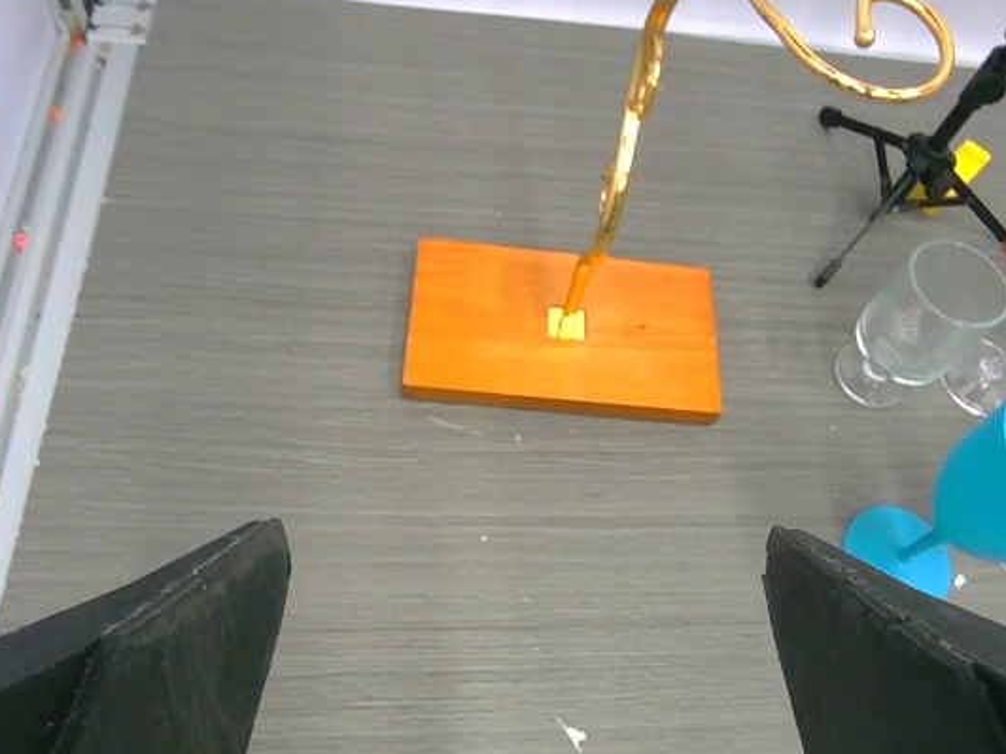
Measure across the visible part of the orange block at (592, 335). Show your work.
Real size: about 21.1 cm
Endpoints: (410, 317), (716, 348)
Size in pixels = sqrt((716 - 410)^2 + (348 - 317)^2) = 308 px
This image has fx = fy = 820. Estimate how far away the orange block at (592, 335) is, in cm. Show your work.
Depth = focal length * real size / size in pixels = 820 * 21.1 / 308 = 56.2 cm
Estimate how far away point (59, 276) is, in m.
0.544
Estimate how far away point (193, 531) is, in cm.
48.1
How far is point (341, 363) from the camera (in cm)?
54.3
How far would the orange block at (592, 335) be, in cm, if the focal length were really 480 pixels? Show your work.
Depth = focal length * real size / size in pixels = 480 * 21.1 / 308 = 32.9 cm
